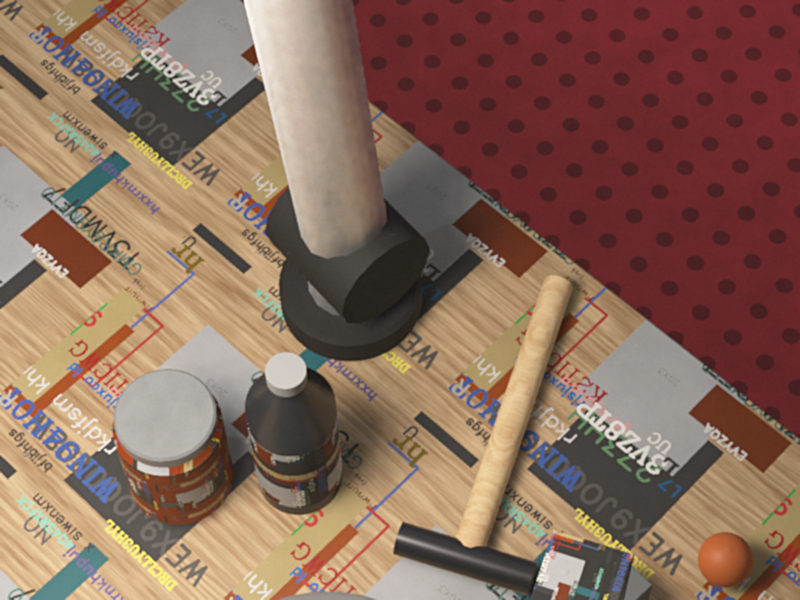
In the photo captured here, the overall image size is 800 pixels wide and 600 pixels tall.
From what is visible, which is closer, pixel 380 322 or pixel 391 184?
pixel 380 322

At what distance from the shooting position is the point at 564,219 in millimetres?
2643

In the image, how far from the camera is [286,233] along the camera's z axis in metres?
1.575

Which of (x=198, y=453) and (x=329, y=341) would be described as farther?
(x=329, y=341)

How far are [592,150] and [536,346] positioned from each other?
3.629ft

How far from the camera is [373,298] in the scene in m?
1.583

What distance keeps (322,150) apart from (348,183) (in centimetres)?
5.6

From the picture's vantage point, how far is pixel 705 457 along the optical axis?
1.605 m

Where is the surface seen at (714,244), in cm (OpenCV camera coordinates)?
(41.6, -7.3, 262.1)

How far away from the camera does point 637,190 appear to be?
2.665m

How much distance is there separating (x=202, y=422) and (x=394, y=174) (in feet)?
1.158

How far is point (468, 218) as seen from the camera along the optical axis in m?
1.721

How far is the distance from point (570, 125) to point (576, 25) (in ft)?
0.564

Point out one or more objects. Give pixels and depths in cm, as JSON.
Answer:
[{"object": "jar", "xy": [173, 446], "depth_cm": 148.4}, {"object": "ball", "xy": [725, 559], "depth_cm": 151.7}]

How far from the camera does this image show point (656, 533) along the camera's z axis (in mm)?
1573

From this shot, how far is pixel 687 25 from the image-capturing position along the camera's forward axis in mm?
2800

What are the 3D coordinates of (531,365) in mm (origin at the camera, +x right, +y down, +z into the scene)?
(107, 54, 1620)

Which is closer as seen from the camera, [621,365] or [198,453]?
[198,453]
